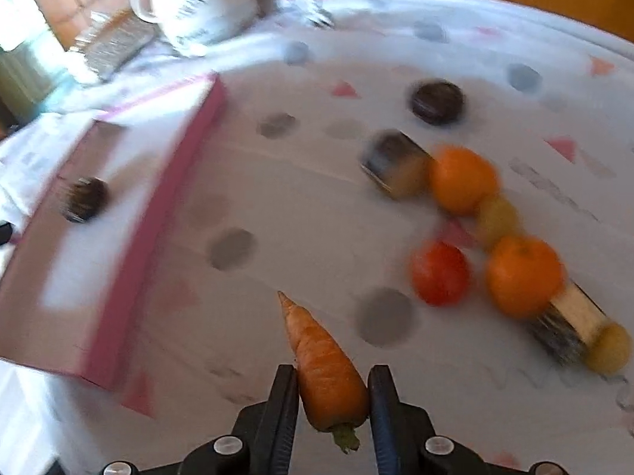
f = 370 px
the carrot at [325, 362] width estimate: 2 cm.
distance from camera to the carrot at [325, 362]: 11 cm.
